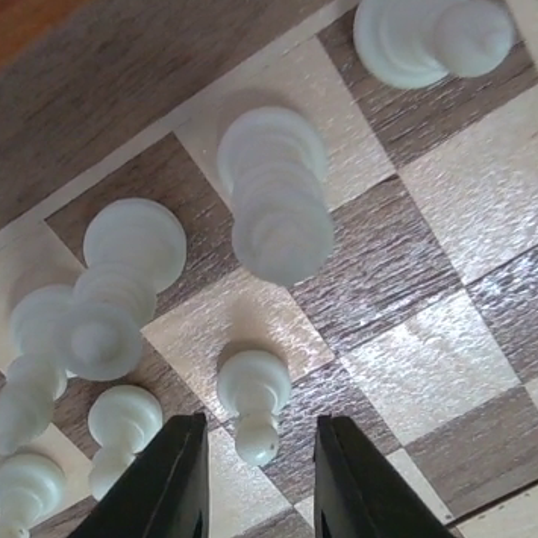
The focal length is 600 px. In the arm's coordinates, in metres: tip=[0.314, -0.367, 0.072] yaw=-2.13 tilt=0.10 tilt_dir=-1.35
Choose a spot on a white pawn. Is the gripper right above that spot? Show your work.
White pawn: at (253, 378)
Where the gripper would land: (253, 347)
Offset right in the picture ~ 0.000 m
Offset up in the picture ~ -0.007 m
Picture right, in the arm's axes = (cos(yaw), sin(yaw)) = (cos(-2.13), sin(-2.13)) = (-0.531, -0.848)
Picture up, in the arm's axes = (-sin(yaw), cos(yaw)) = (0.848, -0.531)
Move = offset right * picture right + offset up * picture up = 0.000 * (-0.531, -0.848) + (-0.007) * (0.848, -0.531) = (-0.006, 0.004) m
Target = tip + move = (0.314, -0.367) + (-0.006, 0.004) = (0.308, -0.363) m
Distance to move = sqrt((-0.006)**2 + 0.004**2) = 0.007 m
Lined up (within 0.02 m)? 0.007 < 0.02, so yes
